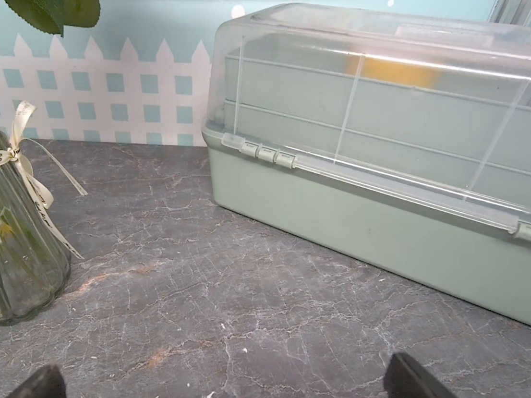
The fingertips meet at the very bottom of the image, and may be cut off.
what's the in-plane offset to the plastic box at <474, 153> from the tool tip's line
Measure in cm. right: 21.0 / up: 0.5
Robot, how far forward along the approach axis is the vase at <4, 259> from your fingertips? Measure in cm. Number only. 16.3
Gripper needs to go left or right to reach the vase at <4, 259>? left
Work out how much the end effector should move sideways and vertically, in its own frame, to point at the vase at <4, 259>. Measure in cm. left: 18.5 / down: 7.3
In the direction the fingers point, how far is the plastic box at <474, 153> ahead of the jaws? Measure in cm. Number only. 19.6
